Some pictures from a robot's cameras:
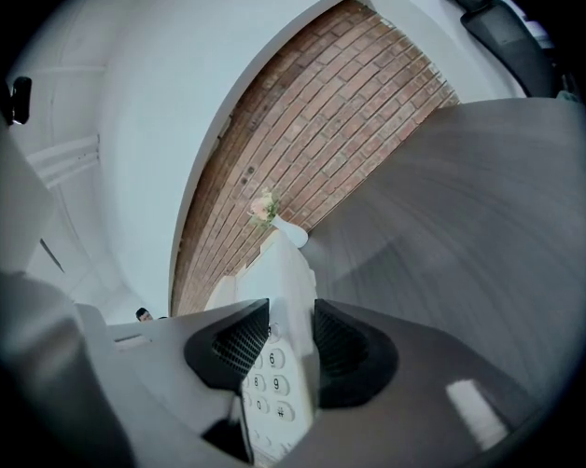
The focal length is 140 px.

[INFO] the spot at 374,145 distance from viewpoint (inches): 21.0
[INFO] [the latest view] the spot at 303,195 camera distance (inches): 28.1
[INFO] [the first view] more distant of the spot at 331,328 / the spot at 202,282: spot at 202,282
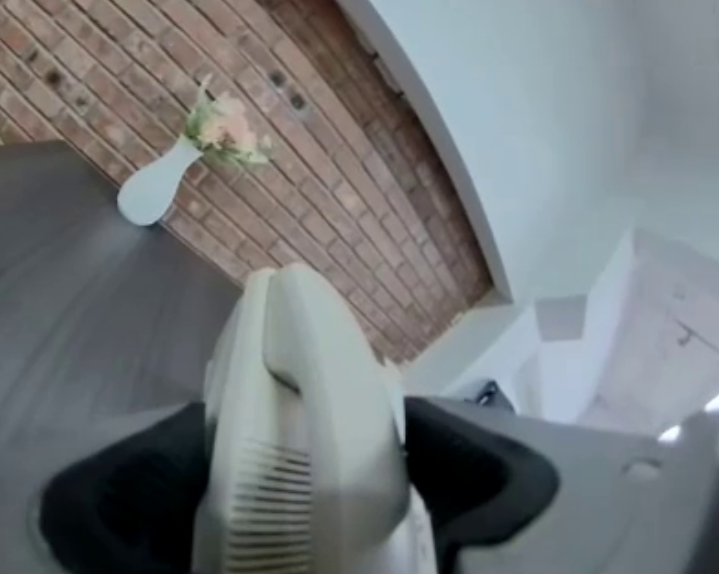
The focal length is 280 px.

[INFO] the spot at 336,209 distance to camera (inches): 30.2
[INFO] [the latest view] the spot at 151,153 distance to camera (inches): 18.8
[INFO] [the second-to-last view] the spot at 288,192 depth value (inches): 28.3
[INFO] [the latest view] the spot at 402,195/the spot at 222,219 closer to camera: spot at 222,219
